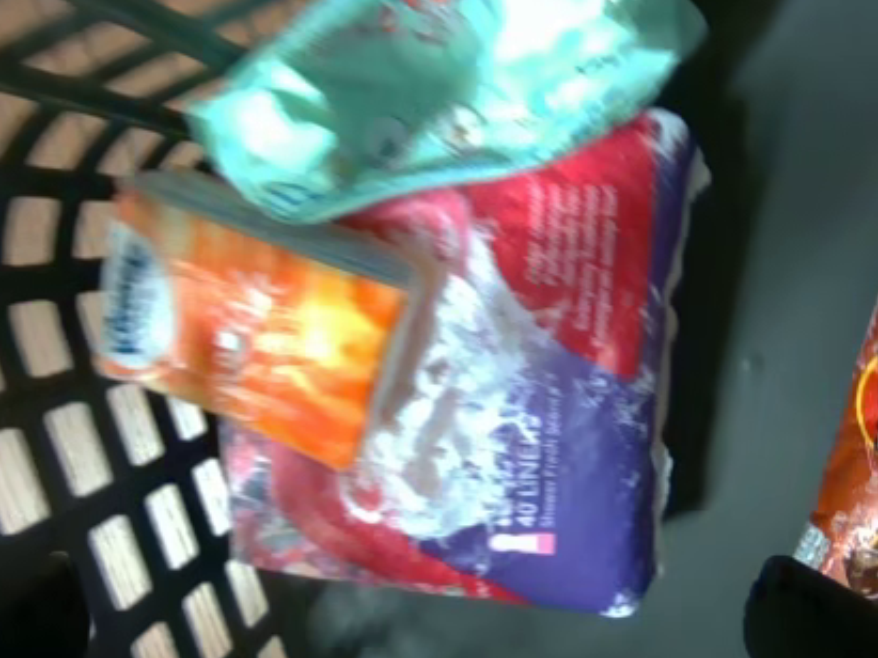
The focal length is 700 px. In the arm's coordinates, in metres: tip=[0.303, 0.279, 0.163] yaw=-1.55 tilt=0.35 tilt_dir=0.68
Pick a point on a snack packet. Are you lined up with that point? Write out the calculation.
Snack packet: at (496, 505)
Going straight down, the gripper lands at: (482, 424)
Error right in the image ≈ 0.005 m
Error up in the image ≈ -0.022 m
Image right, in the arm's axes = (cos(yaw), sin(yaw)) = (cos(-1.55), sin(-1.55)) = (0.021, -1.000)
Image up, in the arm's axes = (-sin(yaw), cos(yaw)) = (1.000, 0.021)
Move = error right × image right + error up × image up = 0.005 × (0.021, -1.000) + (-0.022) × (1.000, 0.021) = (-0.022, -0.005) m
Goal = tip + move = (0.303, 0.279) + (-0.022, -0.005) = (0.281, 0.274) m
Length of the move = √((-0.022)² + (-0.005)²) = 0.023 m
Lined up (within 0.02 m)? 0.023 ≥ 0.02, so no
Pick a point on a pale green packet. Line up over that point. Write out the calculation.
Pale green packet: at (458, 69)
Going straight down, the gripper lands at: (482, 424)
Error right in the image ≈ -0.007 m
Error up in the image ≈ 0.085 m
Image right, in the arm's axes = (cos(yaw), sin(yaw)) = (cos(-1.55), sin(-1.55)) = (0.021, -1.000)
Image up, in the arm's axes = (-sin(yaw), cos(yaw)) = (1.000, 0.021)
Move = error right × image right + error up × image up = -0.007 × (0.021, -1.000) + 0.085 × (1.000, 0.021) = (0.085, 0.009) m
Goal = tip + move = (0.303, 0.279) + (0.085, 0.009) = (0.388, 0.288) m
Length of the move = √(0.085² + 0.009²) = 0.085 m
Lined up to begin with (within 0.02 m)? 0.085 ≥ 0.02, so no
